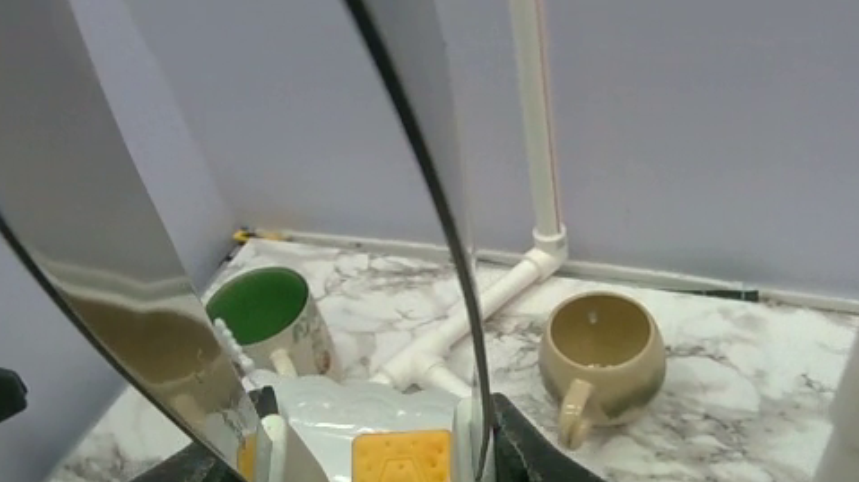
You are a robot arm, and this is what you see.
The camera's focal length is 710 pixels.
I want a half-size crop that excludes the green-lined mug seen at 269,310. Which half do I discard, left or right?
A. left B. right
A
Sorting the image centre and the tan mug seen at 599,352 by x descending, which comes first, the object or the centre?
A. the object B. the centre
A
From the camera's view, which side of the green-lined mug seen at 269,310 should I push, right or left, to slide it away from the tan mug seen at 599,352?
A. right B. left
A
